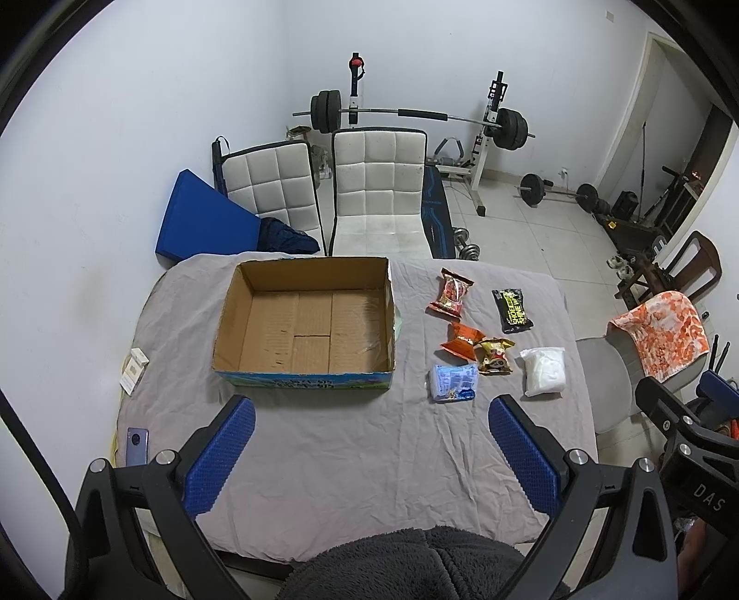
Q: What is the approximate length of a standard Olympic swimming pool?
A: About 50 metres
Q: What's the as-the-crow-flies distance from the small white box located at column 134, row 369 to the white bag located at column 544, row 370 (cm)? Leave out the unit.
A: 92.1
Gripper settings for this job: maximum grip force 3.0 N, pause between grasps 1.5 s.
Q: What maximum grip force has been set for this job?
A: The maximum grip force is set to 3.0 N.
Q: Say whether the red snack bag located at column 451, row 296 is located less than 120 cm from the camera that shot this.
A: Yes.
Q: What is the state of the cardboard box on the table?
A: The cardboard box is open at the top and empty.
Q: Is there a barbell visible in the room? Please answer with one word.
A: Yes
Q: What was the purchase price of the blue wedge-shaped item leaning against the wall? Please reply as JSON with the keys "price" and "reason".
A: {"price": null, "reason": "The price cannot be determined from the photo."}
